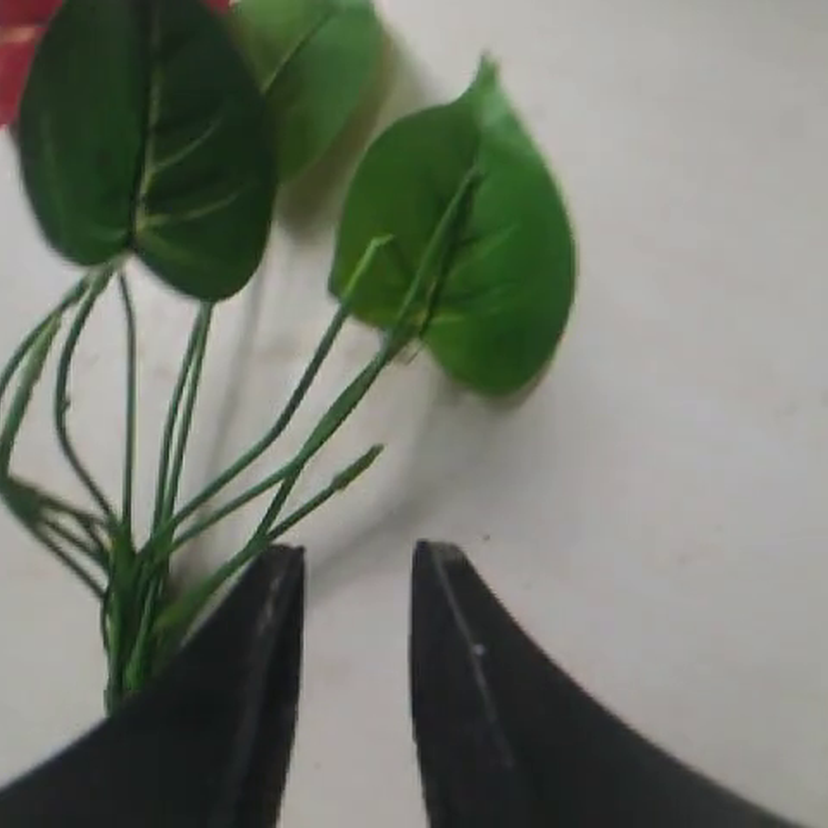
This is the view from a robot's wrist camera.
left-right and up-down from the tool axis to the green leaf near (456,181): Right: 3.1 cm, up: 3.7 cm
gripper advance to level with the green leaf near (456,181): 16.2 cm
